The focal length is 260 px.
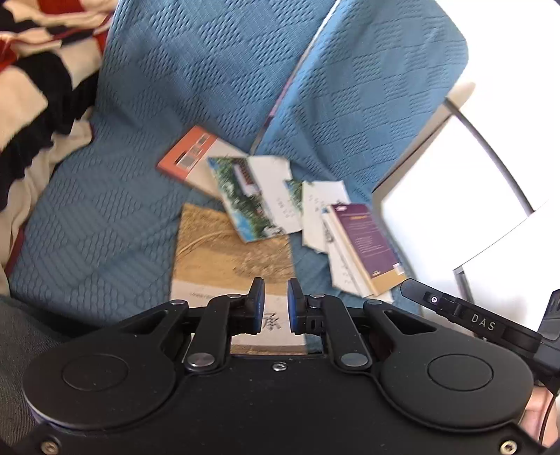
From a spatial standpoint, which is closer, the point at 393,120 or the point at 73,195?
the point at 73,195

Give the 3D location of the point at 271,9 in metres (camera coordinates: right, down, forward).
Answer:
(-0.016, -0.355, 0.342)

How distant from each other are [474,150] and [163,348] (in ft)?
2.481

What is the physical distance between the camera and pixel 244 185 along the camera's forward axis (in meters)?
0.474

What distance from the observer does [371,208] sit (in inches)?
27.39

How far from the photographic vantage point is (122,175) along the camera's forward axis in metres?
0.367

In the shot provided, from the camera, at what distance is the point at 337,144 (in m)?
0.572

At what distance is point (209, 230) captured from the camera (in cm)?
38.9

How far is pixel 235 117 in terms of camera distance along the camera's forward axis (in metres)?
0.499

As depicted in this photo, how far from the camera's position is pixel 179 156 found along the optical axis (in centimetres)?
44.4

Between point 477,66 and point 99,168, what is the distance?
0.961m

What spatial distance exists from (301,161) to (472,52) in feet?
2.117

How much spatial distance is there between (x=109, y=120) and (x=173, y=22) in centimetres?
23.2

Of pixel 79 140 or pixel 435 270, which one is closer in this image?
pixel 79 140

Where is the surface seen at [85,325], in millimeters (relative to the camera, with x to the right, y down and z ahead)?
(-234, 134, 222)

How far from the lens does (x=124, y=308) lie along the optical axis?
10.25 inches

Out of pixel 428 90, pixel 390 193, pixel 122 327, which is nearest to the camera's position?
pixel 122 327

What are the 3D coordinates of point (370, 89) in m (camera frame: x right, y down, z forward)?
(0.189, -0.263, 0.472)

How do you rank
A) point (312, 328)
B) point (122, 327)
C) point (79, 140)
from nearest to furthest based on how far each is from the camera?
point (122, 327) → point (312, 328) → point (79, 140)

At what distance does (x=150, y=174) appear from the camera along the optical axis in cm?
40.0

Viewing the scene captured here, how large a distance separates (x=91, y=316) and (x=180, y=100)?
41.6 centimetres

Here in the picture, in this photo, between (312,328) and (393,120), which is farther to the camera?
(393,120)
